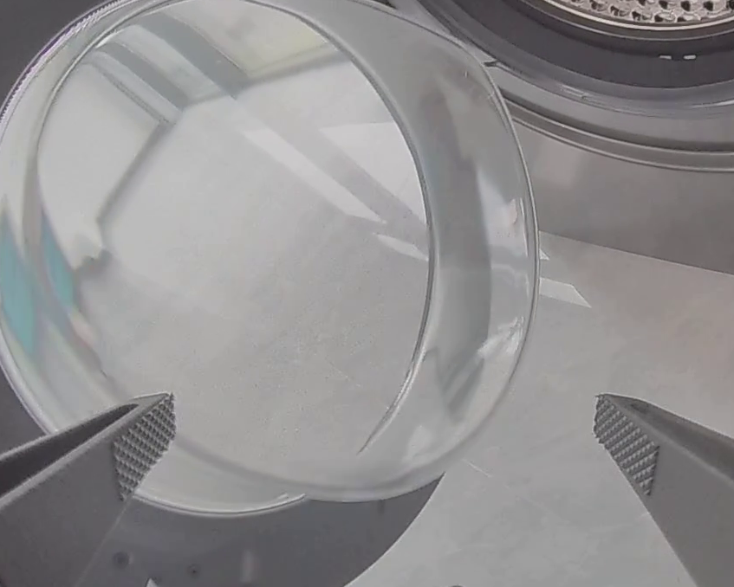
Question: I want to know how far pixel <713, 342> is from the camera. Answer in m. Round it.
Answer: 0.45 m

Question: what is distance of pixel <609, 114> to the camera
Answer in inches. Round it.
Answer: 13 in

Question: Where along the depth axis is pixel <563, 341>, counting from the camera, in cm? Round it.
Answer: 58 cm

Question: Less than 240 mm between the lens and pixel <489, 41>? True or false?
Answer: False

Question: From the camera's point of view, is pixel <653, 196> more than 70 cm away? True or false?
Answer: False

